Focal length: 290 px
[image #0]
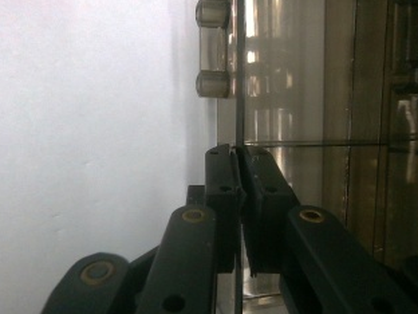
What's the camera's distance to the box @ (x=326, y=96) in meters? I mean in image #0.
0.123
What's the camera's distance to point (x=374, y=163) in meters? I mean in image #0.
0.127
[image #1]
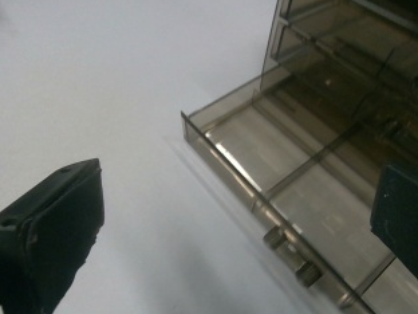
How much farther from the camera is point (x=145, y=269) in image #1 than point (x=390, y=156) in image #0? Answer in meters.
0.045
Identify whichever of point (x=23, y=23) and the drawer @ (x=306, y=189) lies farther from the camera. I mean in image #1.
point (x=23, y=23)
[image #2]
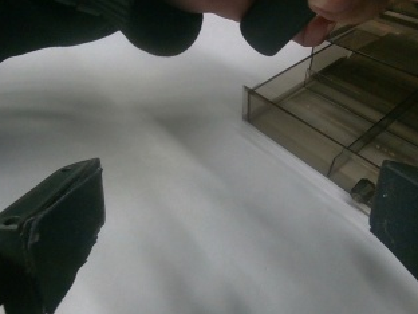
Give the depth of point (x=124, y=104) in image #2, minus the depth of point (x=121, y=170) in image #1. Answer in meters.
0.041
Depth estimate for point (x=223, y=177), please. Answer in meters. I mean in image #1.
0.200
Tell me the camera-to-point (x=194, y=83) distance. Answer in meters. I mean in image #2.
0.264
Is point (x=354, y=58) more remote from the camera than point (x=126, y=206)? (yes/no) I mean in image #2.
yes
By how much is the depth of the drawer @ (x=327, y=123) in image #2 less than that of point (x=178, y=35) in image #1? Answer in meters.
0.086
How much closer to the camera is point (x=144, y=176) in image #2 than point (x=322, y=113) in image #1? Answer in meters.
0.048
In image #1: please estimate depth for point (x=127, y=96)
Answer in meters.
0.252
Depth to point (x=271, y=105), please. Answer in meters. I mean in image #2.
0.193
